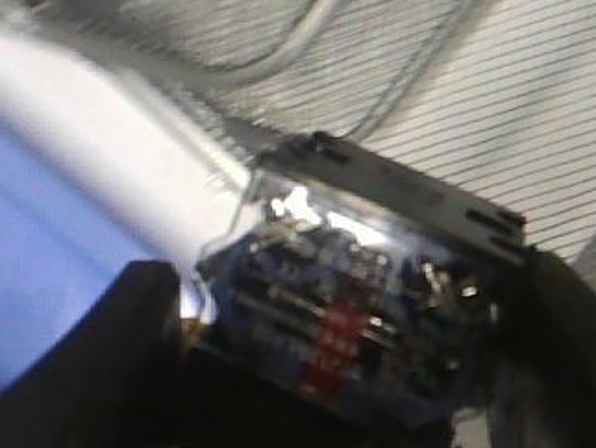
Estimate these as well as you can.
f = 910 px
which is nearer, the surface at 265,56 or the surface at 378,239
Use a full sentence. Measured from the camera, the closer of the surface at 265,56 and the surface at 378,239 is the surface at 378,239.
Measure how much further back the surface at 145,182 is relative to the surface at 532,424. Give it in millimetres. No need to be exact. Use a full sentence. The depth of the surface at 145,182 exceeds that of the surface at 532,424 by 269 millimetres.
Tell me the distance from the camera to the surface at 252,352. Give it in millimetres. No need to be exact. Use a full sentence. The scene depth at the surface at 252,352 is 112 millimetres.
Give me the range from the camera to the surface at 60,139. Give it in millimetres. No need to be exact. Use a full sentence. The surface at 60,139 sits 375 millimetres from the camera.
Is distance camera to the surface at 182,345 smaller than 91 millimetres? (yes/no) No
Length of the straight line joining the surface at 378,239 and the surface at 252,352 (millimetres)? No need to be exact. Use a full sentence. Between the surface at 378,239 and the surface at 252,352, the distance is 20 millimetres.
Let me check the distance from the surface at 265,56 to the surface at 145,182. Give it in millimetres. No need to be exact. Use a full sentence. Measured point to point, the surface at 265,56 and the surface at 145,182 are 175 millimetres apart.
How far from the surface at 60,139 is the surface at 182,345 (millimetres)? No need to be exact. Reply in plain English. Straight-line distance, the surface at 182,345 to the surface at 60,139: 277 millimetres.
